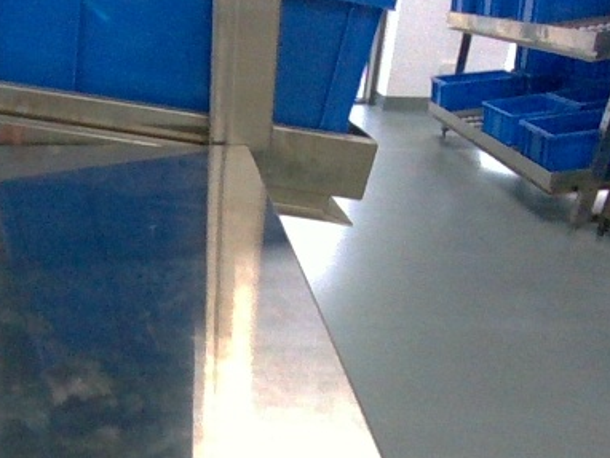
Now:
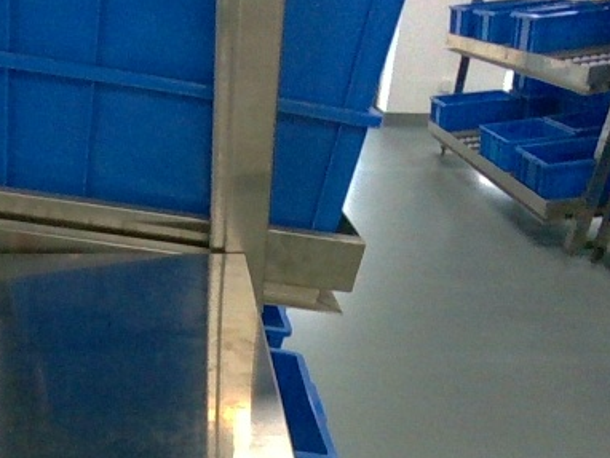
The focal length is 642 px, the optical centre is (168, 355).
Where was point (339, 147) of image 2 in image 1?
[350, 34]
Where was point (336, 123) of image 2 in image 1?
[347, 4]
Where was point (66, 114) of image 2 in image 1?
out of view
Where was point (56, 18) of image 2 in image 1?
out of view
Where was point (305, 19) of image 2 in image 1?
out of view
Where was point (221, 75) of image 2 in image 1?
out of view
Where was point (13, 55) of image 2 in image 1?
out of view
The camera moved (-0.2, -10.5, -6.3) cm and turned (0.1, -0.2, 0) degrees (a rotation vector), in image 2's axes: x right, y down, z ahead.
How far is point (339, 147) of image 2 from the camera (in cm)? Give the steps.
Match in image 1: (350, 34)
Lens distortion: small
With the camera's turn undone = (350, 34) rotated by (-0.1, 0.2, 0) degrees = (352, 35)
Parallax in y = 35 - 147 = -112 px
Pixels from centre = 35 - 355 = -320 px
Depth = (focal length * move down - pixels from centre * move ahead) / parallax = (642 * (-10.5) - (-320) * (-6.3)) / (-112) = (-6741 - 2016) / (-112) = -8757 / (-112) = 78.2 cm
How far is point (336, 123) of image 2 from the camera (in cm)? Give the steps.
Match in image 1: (347, 4)
Lens distortion: small
With the camera's turn undone = (347, 4) rotated by (-0.1, 0.2, 0) degrees = (349, 5)
Parallax in y = 5 - 123 = -118 px
Pixels from centre = 5 - 355 = -350 px
Depth = (focal length * move down - pixels from centre * move ahead) / parallax = (642 * (-10.5) - (-350) * (-6.3)) / (-118) = (-6741 - 2205) / (-118) = -8946 / (-118) = 75.8 cm
